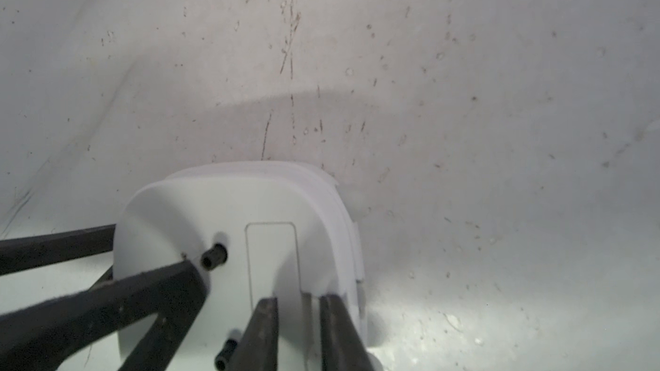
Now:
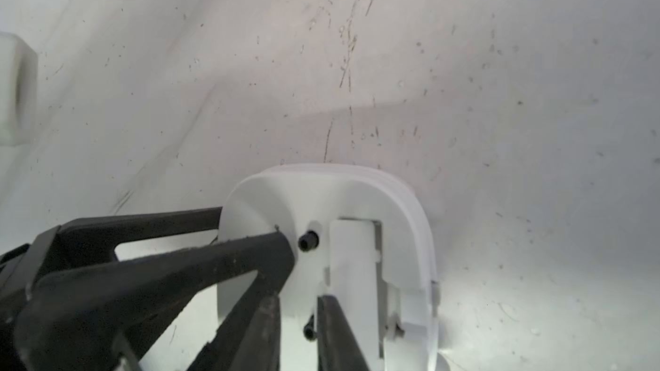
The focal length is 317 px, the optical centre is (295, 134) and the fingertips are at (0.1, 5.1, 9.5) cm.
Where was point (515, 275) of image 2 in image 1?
[461, 283]
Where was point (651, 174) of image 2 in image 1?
[599, 179]
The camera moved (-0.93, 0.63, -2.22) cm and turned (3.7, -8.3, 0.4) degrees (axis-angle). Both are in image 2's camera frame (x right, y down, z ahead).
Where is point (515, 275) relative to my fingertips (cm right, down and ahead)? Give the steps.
Match in image 1: (461, 283)
Lens distortion: small
Corrected for the turn = (461, 283) rotated by (-3.7, 8.3, -0.4) degrees = (534, 323)
Parallax in y = 323 - 275 = 48 px
Pixels from centre = 323 - 134 = 189 px
Depth = (focal length · move down - pixels from centre · move ahead) / parallax = (317 · 0.63 - 189 · (-2.22)) / 48 = (199.71 - (-419.58)) / 48 = 619.29 / 48 = 12.9 cm
Right of the camera ≈ 9.0 cm
Down from the camera ≈ 5.4 cm
Offset = (right, down, depth) - fingertips = (9.0, 5.4, 12.9) - (0.1, 5.1, 9.5) = (8.9, 0.3, 3.4) cm
Would the fingertips close on that exact spot? no
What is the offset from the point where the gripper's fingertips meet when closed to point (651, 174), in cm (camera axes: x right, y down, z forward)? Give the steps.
Match in image 1: (599, 179)
Lens distortion: small
Corrected for the turn = (599, 179) rotated by (-3.7, 8.3, -0.4) degrees = (708, 207)
Parallax in x = 708 - 651 = 57 px
Pixels from centre = 708 - 295 = 413 px
Depth = (focal length · move right - pixels from centre · move ahead) / parallax = (317 · (-0.93) - 413 · (-2.22)) / 57 = (-294.81 - (-916.86)) / 57 = 622.05 / 57 = 10.9 cm
Right of the camera = (x - centre x) · depth / focal length = (651 - 295) · 10.9 / 317 = 12.2 cm
Down from the camera = (y - centre y) · depth / focal length = (174 - 134) · 10.9 / 317 = 1.4 cm
Offset = (right, down, depth) - fingertips = (12.2, 1.4, 10.9) - (0.1, 5.1, 9.5) = (12.1, -3.7, 1.4) cm
Would the fingertips close on that exact spot? no
